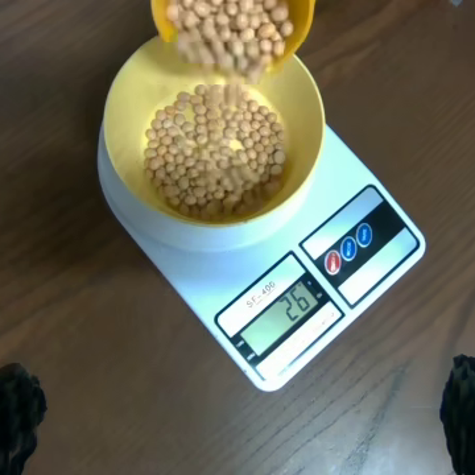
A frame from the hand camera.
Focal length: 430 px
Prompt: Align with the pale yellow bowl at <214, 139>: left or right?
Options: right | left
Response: left

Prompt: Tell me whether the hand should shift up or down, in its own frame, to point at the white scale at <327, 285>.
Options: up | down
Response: down

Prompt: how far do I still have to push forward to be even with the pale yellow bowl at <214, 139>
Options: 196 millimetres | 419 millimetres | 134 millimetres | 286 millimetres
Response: 196 millimetres

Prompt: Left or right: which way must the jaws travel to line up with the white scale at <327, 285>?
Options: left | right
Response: right

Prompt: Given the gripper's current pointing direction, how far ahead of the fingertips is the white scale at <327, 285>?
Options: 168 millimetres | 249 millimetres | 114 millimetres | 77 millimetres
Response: 168 millimetres

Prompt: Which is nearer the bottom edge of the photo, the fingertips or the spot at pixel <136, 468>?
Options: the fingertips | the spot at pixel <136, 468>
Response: the spot at pixel <136, 468>

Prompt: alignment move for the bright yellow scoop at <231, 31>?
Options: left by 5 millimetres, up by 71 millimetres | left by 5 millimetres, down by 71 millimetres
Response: left by 5 millimetres, up by 71 millimetres

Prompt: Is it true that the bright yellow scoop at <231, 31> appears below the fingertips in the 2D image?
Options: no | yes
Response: no

